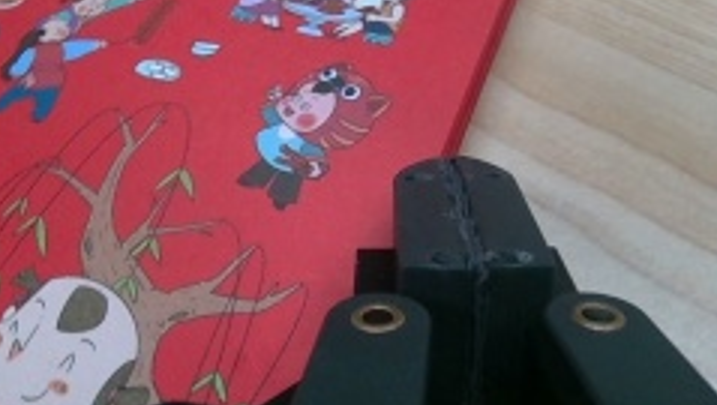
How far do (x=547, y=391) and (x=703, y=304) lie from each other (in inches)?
1.86

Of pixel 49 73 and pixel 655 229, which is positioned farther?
pixel 49 73

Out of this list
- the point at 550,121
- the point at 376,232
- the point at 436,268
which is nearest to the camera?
the point at 436,268

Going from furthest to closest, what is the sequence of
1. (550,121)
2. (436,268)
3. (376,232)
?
(550,121) > (376,232) > (436,268)

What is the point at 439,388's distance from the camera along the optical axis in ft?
0.25

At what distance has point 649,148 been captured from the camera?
0.381ft

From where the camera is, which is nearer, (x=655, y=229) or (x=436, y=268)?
(x=436, y=268)

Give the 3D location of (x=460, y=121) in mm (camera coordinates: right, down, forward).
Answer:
(18, -14, 113)

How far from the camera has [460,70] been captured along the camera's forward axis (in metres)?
0.12

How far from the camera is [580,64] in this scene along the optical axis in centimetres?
12.7

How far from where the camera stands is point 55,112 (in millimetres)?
130

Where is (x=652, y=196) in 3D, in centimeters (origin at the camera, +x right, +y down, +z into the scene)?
(5.2, -0.1, 11.2)

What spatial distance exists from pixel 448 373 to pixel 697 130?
74 mm

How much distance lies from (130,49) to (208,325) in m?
0.07

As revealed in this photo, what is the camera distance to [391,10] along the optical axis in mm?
133

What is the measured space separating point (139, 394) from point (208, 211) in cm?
2.6

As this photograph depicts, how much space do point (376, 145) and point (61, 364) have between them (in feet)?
0.17

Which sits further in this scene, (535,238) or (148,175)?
(148,175)

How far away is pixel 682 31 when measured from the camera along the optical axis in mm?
127

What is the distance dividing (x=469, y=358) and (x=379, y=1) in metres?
0.09

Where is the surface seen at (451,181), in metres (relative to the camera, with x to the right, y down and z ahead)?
(0.013, -0.003, 0.088)

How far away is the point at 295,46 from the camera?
0.388 ft

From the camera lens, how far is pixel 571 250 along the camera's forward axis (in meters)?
0.11
